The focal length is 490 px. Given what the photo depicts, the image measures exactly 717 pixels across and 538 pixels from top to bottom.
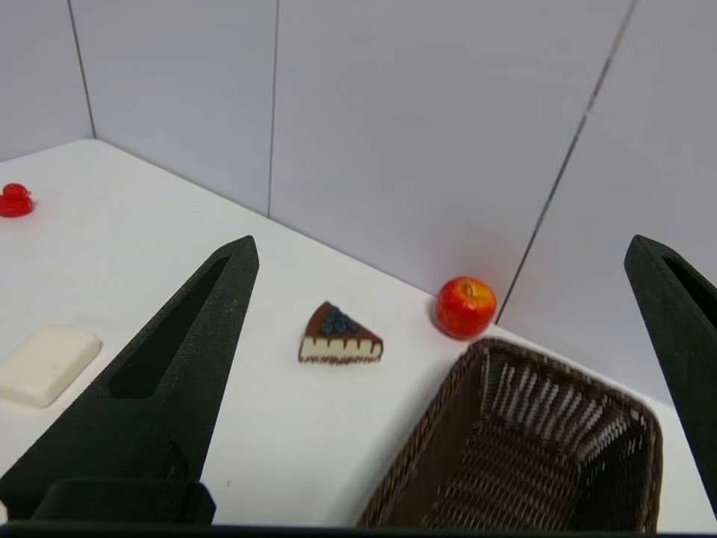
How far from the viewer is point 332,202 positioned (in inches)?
29.00

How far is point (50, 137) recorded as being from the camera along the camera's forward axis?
2.955 feet

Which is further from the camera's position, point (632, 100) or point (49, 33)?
point (49, 33)

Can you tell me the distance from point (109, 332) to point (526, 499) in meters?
0.490

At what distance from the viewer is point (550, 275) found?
0.609 metres

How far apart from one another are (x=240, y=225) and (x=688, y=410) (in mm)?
754

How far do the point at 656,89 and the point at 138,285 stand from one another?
63.8 cm

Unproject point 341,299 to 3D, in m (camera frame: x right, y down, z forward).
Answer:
(-0.022, 0.042, 0.678)

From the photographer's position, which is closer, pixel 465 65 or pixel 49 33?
pixel 465 65

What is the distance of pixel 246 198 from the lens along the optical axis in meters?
0.831

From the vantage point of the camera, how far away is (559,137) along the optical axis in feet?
1.719

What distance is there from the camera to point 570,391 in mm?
484

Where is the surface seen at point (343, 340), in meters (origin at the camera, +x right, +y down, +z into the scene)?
(-0.017, 0.083, 0.566)

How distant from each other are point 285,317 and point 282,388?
0.112m

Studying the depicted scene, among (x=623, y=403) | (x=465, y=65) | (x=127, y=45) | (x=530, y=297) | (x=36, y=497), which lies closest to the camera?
(x=36, y=497)

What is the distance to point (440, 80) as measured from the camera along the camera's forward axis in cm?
56.5

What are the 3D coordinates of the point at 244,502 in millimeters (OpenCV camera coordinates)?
(-102, 210, 443)

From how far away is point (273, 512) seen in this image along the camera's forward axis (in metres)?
0.438

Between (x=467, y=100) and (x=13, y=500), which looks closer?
(x=13, y=500)

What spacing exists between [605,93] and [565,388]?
0.307m

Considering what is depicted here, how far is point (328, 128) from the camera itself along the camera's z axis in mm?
680

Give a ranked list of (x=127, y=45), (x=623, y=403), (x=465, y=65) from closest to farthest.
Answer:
(x=623, y=403) → (x=465, y=65) → (x=127, y=45)

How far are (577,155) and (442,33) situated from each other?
203 mm
